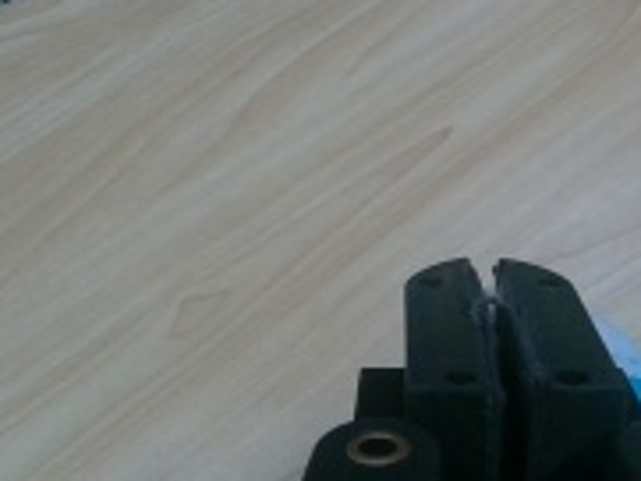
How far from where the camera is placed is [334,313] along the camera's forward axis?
22.8cm

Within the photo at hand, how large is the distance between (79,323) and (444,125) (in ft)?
0.440

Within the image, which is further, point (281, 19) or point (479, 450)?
point (281, 19)

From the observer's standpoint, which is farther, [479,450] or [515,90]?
[515,90]

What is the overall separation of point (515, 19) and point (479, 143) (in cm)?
6.3

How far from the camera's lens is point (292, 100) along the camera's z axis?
0.284m

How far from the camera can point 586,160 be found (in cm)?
24.2

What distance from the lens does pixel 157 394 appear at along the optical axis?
22.4 cm

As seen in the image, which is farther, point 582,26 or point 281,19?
point 281,19

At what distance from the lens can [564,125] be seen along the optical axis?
252 millimetres

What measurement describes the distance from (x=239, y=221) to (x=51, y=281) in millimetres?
63

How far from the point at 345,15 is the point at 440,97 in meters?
0.061

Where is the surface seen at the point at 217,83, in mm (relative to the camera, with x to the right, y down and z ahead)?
(-37, -58, 298)

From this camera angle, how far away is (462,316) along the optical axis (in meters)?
0.096

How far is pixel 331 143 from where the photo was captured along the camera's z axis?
0.880ft

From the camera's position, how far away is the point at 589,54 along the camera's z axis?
26.9 cm

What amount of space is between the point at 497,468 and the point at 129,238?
0.656 feet

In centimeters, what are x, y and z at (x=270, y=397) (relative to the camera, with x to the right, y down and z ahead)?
(-1.3, 4.4, 21.6)

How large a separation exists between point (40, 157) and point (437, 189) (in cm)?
14.5

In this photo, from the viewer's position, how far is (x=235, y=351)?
227 millimetres

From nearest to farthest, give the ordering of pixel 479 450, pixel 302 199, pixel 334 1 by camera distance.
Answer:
pixel 479 450 < pixel 302 199 < pixel 334 1

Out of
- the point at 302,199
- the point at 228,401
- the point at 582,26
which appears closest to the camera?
the point at 228,401

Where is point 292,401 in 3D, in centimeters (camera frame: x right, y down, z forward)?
(-0.7, 4.5, 21.4)
